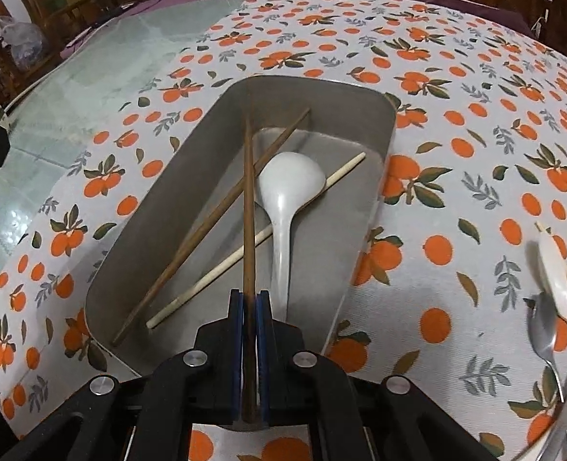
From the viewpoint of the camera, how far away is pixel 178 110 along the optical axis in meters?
0.288

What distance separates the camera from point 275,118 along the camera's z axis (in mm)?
234

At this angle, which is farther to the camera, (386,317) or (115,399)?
(386,317)

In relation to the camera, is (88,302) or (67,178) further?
(67,178)

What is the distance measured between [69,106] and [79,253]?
348 millimetres

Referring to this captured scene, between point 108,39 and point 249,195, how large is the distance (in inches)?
29.04

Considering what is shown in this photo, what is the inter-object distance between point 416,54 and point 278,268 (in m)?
0.311

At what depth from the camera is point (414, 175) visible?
0.672ft

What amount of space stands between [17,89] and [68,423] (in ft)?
5.265

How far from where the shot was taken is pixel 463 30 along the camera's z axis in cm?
32.6

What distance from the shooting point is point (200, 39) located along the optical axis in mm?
384

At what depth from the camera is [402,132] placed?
8.98 inches

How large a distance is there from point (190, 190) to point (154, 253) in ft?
0.162

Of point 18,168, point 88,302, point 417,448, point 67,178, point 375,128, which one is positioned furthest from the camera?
point 18,168

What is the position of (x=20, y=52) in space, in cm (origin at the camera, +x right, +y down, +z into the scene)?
(-143.4, -101.7, 93.7)

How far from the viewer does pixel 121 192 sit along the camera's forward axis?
0.784 ft

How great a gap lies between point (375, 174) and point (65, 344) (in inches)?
10.50

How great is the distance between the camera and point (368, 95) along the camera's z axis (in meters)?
0.181

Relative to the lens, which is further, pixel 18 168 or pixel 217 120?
pixel 18 168

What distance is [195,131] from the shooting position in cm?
18.1

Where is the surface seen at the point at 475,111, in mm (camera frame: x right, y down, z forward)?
(192, -114, 232)

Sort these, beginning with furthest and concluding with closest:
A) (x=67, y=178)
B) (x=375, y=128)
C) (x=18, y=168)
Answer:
(x=18, y=168)
(x=67, y=178)
(x=375, y=128)

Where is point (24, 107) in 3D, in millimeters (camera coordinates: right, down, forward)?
(-598, -294, 459)
